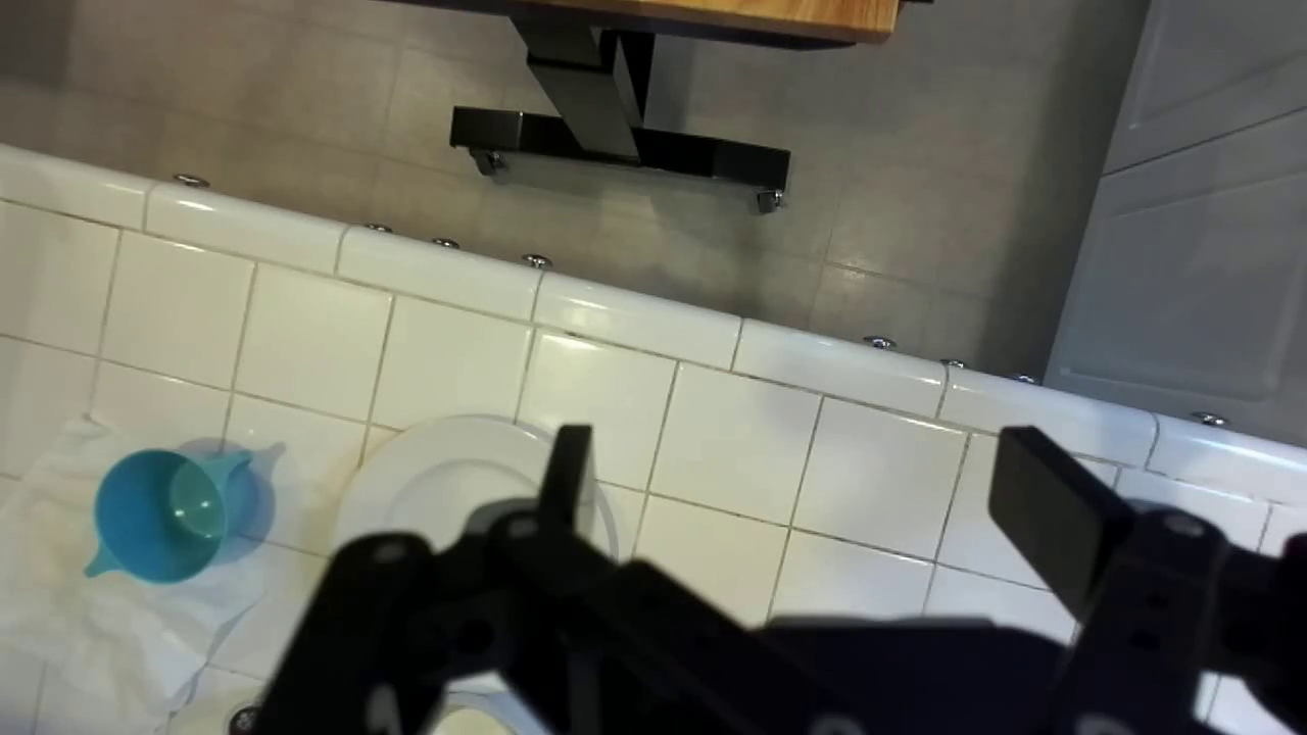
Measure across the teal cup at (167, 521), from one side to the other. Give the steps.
Actual size: about 9.5 cm
Opposite edges: (167, 583), (169, 451)
Size in the image = sqrt((169 - 167)^2 + (583 - 451)^2) = 132 px
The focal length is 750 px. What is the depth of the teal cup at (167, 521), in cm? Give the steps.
Distance = focal length * actual size / size in the image = 750 * 9.5 / 132 = 54.0 cm
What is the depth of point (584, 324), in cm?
56.6
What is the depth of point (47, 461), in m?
0.596
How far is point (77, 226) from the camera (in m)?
0.583
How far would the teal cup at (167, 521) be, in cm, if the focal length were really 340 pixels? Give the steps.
Distance = focal length * actual size / size in the image = 340 * 9.5 / 132 = 24.5 cm
